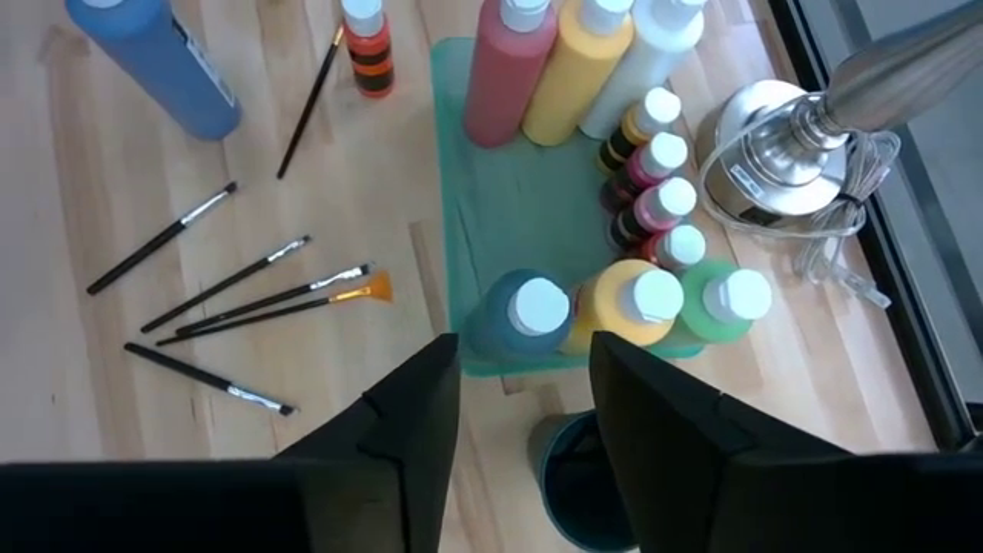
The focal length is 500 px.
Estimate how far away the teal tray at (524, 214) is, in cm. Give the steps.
Actual size ≈ 13.6 cm
Edges: (442, 209), (597, 198)
Size in the image = √((597 - 442)² + (209 - 198)²) = 155 px
Distance = focal length · actual size / size in the image = 500 · 13.6 / 155 = 43.9 cm
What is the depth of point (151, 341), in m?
0.371
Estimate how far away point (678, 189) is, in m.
0.337
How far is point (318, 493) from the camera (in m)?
0.037
